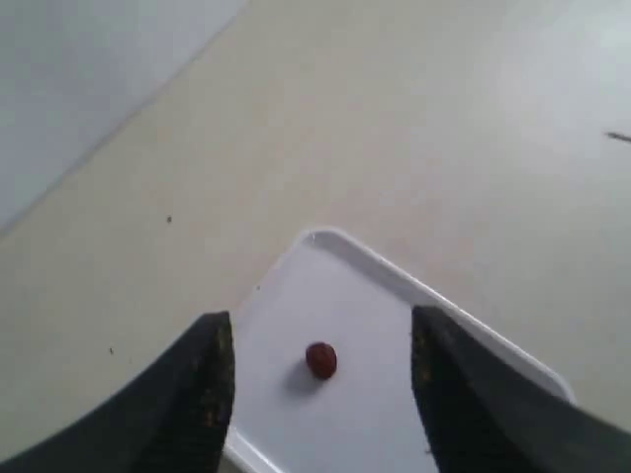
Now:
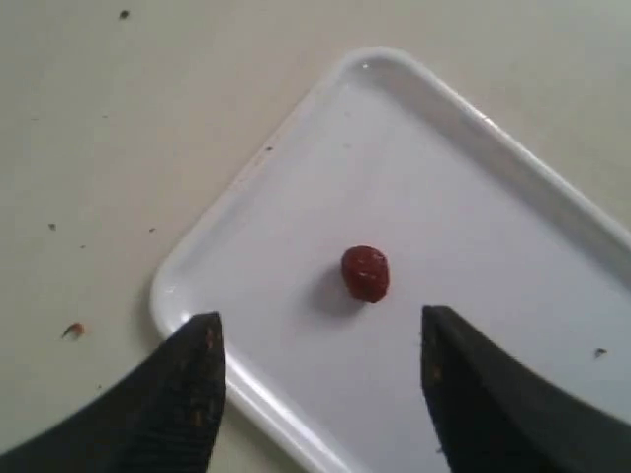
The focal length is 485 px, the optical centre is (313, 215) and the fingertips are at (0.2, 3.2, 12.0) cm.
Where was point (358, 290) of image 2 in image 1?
[316, 371]
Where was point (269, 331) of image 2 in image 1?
[258, 406]
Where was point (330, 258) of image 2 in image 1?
[298, 354]
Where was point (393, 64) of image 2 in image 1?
[331, 235]
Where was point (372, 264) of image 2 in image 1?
[325, 352]
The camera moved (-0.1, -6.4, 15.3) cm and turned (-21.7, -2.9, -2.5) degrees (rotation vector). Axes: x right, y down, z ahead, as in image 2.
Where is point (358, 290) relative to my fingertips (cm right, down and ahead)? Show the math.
In image 1: (316, 371)
Lens distortion: small
With the camera's turn undone = (316, 371) rotated by (21.7, 2.9, 2.5) degrees = (338, 183)
Parallax in y = 183 − 290 = -107 px
Pixels from centre = 183 − 215 = -32 px
Depth = (focal length × move down − pixels from centre × move ahead) ÷ parallax = (485 × (-6.4) − (-32) × 15.3) ÷ (-107) = (-3104 − (-489.6)) ÷ (-107) = -2614.4 ÷ (-107) = 24.4 cm
Right of the camera = (x − centre x) × depth ÷ focal length = (358 − 313) × 24.4 ÷ 485 = 2.3 cm
Down from the camera = (y − centre y) × depth ÷ focal length = (290 − 215) × 24.4 ÷ 485 = 3.8 cm
From the fingertips = (right, down, depth) − fingertips = (2.3, 3.8, 24.4) − (0.2, 3.2, 12.0) = (2.1, 0.6, 12.4) cm
Between the fingers? no
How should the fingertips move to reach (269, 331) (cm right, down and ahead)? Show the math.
In image 1: (258, 406)
Lens distortion: small
With the camera's turn undone = (258, 406) rotated by (21.7, 2.9, 2.5) degrees = (282, 211)
Parallax in y = 211 − 331 = -120 px
Pixels from centre = 211 − 215 = -4 px
Depth = (focal length × move down − pixels from centre × move ahead) ÷ parallax = (485 × (-6.4) − (-4) × 15.3) ÷ (-120) = (-3104 − (-61.2)) ÷ (-120) = -3042.8 ÷ (-120) = 25.4 cm
Right of the camera = (x − centre x) × depth ÷ focal length = (269 − 313) × 25.4 ÷ 485 = -2.3 cm
Down from the camera = (y − centre y) × depth ÷ focal length = (331 − 215) × 25.4 ÷ 485 = 6.1 cm
From the fingertips = (right, down, depth) − fingertips = (-2.3, 6.1, 25.4) − (0.2, 3.2, 12.0) = (-2.5, 2.9, 13.4) cm
Between the fingers? no
